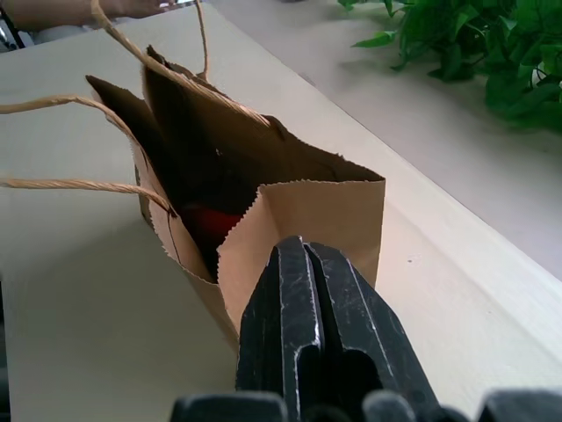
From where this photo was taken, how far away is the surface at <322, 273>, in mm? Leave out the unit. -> 72
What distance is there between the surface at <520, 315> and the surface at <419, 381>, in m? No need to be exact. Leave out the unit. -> 0.23
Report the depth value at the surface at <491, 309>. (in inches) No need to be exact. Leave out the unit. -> 9
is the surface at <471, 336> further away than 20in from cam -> no
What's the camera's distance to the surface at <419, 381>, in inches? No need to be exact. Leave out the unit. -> 2
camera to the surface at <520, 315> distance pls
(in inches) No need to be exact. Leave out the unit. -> 9
